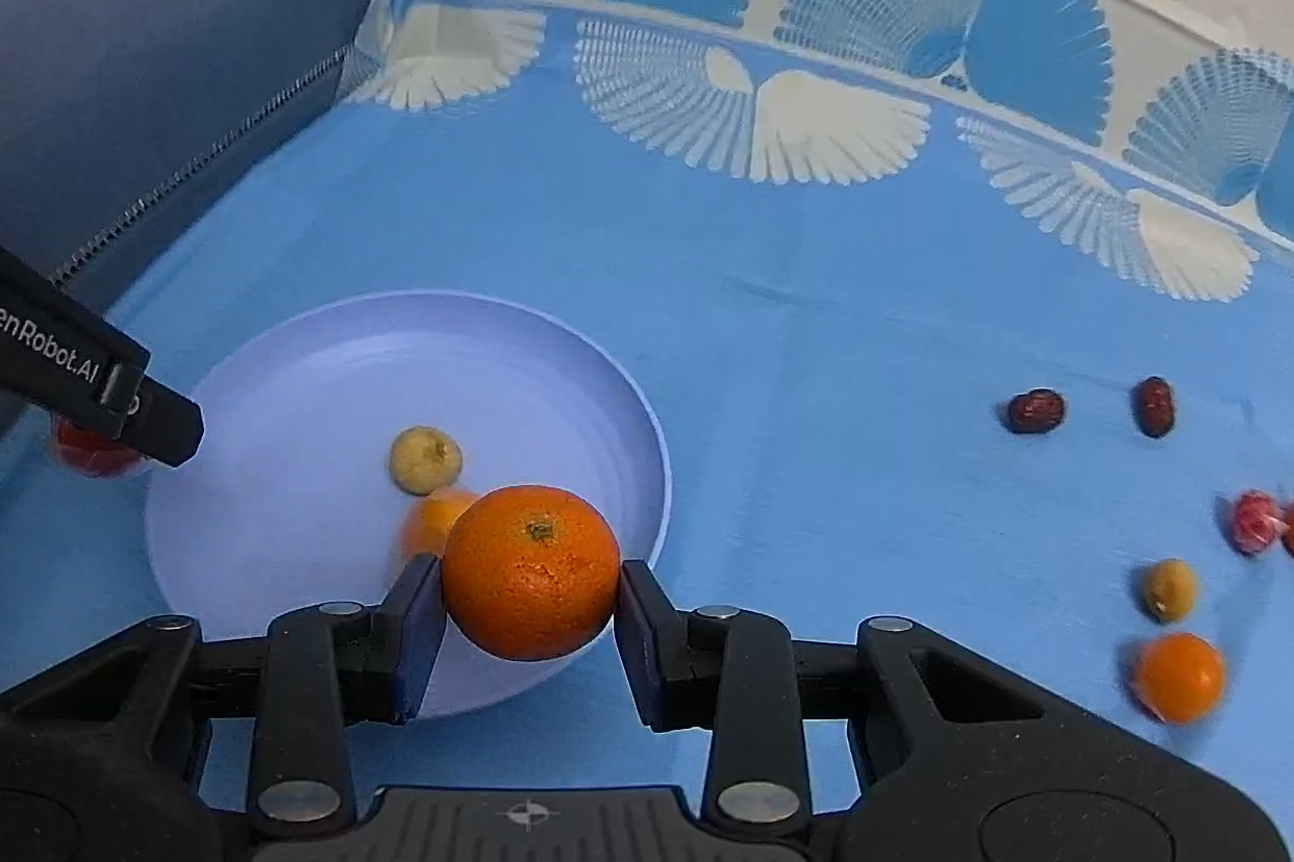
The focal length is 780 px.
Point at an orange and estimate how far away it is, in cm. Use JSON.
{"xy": [528, 576], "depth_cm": 12.9}
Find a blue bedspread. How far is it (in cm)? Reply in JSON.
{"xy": [824, 350], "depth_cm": 36.0}
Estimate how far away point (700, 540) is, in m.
0.291
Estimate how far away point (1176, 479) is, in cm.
29.2
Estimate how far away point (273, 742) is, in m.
0.065
